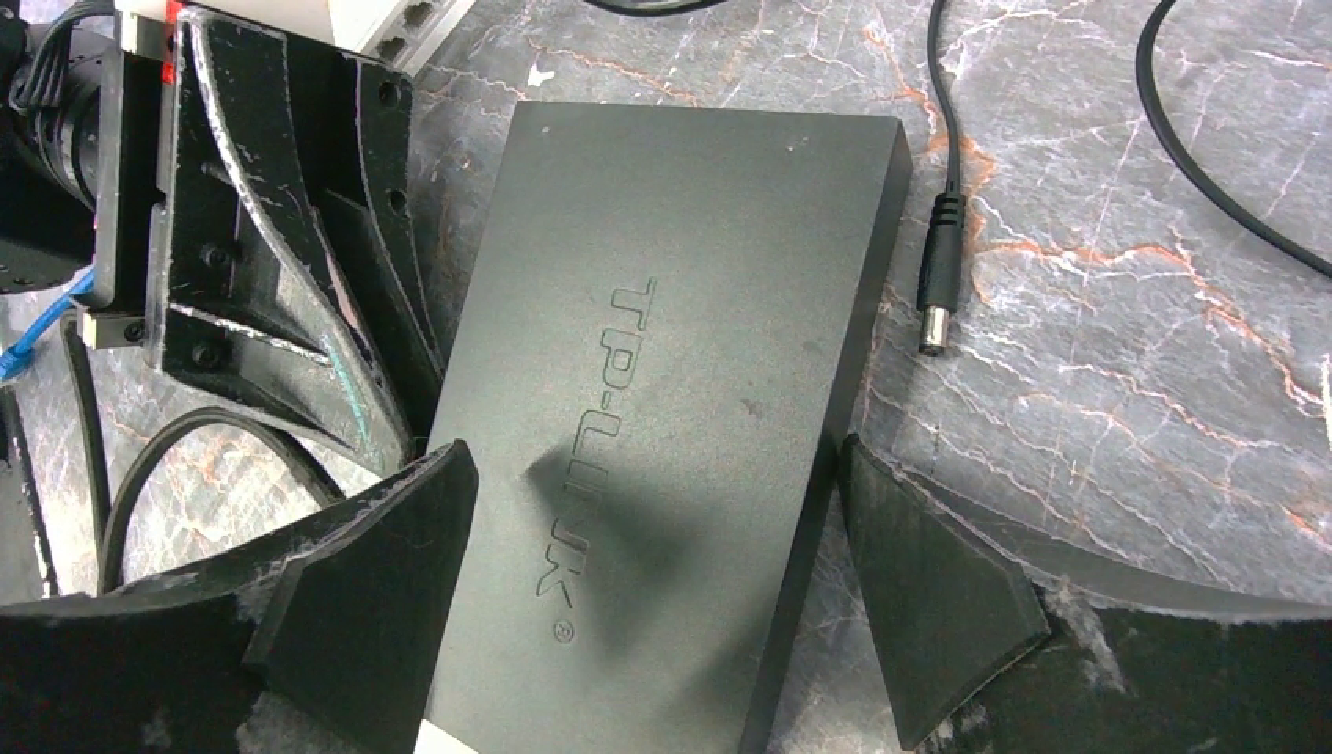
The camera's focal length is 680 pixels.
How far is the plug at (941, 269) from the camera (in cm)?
14.8
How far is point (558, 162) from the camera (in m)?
0.17
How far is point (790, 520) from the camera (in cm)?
13.4
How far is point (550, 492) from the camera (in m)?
0.16
